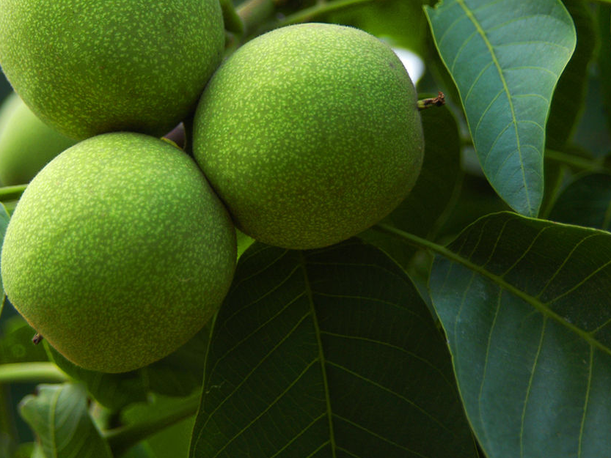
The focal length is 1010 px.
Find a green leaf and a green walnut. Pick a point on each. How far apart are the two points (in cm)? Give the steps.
Green leaf: at (506, 72), depth: about 21.0 cm
Green walnut: at (118, 251), depth: about 19.1 cm
Offset across the image: about 8.5 cm
Depth offset = 21.0 - 19.1 = 1.9 cm
Total distance = sqrt(offset across the image^2 + depth offset^2) = sqrt(8.5^2 + 1.9^2) = 8.7 cm
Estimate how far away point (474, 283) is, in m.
0.213
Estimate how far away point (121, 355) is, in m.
0.198
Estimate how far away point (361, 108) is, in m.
0.203
